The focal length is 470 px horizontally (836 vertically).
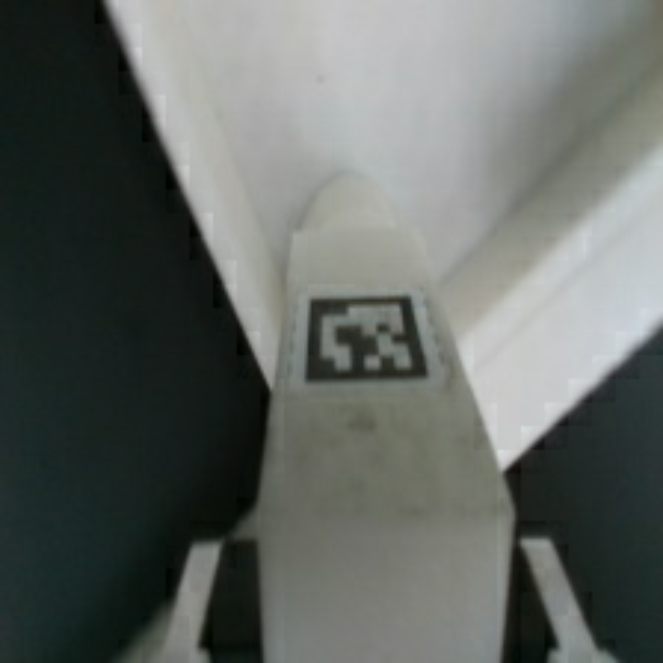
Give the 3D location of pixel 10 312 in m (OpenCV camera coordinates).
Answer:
(-0.104, -0.003, 0.150)

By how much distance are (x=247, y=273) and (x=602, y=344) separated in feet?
0.320

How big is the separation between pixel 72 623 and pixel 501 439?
0.159 metres

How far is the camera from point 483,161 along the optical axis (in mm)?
144

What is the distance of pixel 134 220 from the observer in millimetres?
145

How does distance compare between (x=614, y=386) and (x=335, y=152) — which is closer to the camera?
(x=335, y=152)

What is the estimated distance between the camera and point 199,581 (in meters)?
0.083

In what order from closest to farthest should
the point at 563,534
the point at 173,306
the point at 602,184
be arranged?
the point at 602,184 < the point at 173,306 < the point at 563,534

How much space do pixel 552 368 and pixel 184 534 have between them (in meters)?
0.127

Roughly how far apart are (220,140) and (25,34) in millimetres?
57

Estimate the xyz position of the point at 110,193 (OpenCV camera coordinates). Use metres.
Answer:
(-0.069, -0.023, 0.143)

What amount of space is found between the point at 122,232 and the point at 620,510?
0.183 meters

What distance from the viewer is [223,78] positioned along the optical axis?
0.446 feet

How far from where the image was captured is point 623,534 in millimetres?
177

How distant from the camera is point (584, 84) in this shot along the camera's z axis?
141 millimetres

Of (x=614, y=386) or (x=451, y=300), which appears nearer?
(x=451, y=300)

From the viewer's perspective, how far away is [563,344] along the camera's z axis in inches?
5.09

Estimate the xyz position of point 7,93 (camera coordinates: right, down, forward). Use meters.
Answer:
(-0.096, -0.038, 0.136)

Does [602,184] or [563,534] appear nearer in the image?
[602,184]

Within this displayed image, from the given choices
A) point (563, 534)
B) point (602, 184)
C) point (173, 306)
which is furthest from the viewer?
point (563, 534)

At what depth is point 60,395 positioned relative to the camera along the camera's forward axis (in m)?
0.157

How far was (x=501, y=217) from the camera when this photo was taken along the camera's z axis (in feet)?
0.486

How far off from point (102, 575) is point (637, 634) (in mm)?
208
